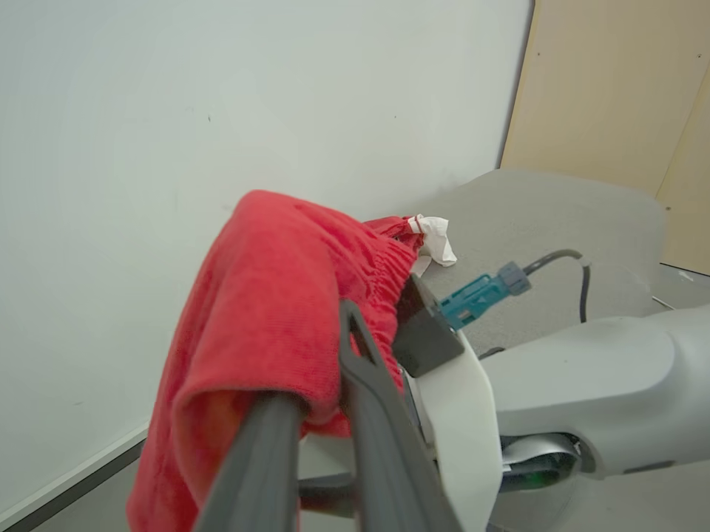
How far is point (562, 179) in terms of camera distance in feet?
3.679

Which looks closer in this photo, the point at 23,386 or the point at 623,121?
the point at 23,386

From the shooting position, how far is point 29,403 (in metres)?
0.474

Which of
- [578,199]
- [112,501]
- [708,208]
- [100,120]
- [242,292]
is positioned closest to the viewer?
[242,292]

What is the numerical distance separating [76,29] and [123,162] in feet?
0.554

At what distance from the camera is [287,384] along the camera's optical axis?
7.3cm

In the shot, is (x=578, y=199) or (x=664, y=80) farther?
(x=664, y=80)

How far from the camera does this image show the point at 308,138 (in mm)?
784

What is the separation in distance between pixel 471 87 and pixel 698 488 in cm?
124.9

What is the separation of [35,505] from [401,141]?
116.0 centimetres

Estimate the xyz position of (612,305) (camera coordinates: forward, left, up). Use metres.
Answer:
(0.592, -0.398, -0.062)

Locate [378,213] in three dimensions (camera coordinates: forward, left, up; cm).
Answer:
(110.3, -6.6, 15.7)

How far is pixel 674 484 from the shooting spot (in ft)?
2.194

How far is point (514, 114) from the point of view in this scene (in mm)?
1660

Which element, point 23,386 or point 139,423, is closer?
point 23,386

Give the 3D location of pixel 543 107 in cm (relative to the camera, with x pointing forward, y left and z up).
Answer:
(157.8, -77.1, 65.2)

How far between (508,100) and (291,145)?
1.307 metres

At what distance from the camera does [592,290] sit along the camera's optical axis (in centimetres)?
61.9

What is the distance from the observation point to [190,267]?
637 millimetres

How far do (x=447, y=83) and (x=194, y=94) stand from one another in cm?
87.9

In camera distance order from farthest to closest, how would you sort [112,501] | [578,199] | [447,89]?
1. [447,89]
2. [578,199]
3. [112,501]

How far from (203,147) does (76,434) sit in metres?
0.543

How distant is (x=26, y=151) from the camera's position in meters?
0.400
